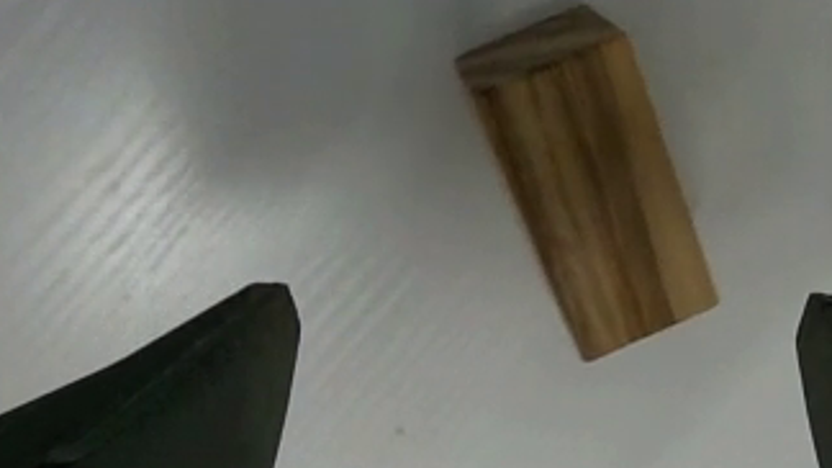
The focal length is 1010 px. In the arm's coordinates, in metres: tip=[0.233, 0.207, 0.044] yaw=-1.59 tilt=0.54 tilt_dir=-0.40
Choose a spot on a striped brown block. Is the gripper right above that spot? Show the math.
Striped brown block: pixel (589, 183)
Where the gripper would land: (469, 180)
Offset right in the image ≈ 0.018 m
Offset up in the image ≈ 0.008 m
Image right, in the arm's axes = (cos(yaw), sin(yaw)) = (cos(-1.59), sin(-1.59)) = (-0.019, -1.000)
Image up, in the arm's axes = (-sin(yaw), cos(yaw)) = (1.000, -0.019)
Move = offset right × image right + offset up × image up = 0.018 × (-0.019, -1.000) + 0.008 × (1.000, -0.019) = (0.008, -0.018) m
New position = tip + move = (0.233, 0.207) + (0.008, -0.018) = (0.241, 0.189) m
Distance to move = √(0.008² + (-0.018)²) = 0.01970 m
Lined up (within 0.02 m)? 0.01970 < 0.02, so yes
